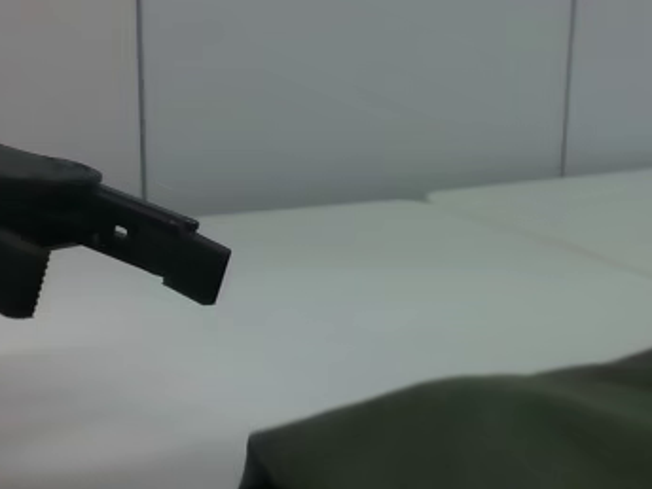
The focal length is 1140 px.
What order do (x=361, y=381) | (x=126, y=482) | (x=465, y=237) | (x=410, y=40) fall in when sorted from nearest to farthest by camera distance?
(x=126, y=482), (x=361, y=381), (x=465, y=237), (x=410, y=40)

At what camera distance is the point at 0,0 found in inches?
32.36

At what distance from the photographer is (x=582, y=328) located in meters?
0.597

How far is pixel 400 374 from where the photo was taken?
529 millimetres

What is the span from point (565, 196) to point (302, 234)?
0.868 ft

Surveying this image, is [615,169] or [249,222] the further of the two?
[615,169]

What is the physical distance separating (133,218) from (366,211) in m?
0.482

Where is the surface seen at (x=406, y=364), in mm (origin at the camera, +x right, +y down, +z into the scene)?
(38, 57, 544)

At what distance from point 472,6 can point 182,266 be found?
614 millimetres

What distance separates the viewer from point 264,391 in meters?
0.511

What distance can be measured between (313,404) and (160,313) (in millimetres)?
158

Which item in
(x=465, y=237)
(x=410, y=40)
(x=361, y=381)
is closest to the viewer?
(x=361, y=381)

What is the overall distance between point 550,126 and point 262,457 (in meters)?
0.684

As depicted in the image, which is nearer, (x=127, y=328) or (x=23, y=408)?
(x=23, y=408)

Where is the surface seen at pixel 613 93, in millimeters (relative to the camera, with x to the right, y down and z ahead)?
(269, -141, 1058)

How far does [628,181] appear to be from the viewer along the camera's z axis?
103.4 centimetres

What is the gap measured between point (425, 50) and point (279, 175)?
0.166 meters

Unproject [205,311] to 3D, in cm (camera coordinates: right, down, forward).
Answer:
(-6.5, 3.6, 62.6)

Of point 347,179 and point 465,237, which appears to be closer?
point 465,237

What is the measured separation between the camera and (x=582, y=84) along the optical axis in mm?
1041

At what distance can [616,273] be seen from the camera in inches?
27.89

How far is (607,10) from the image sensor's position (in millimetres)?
1032

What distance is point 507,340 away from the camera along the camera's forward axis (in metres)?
0.579
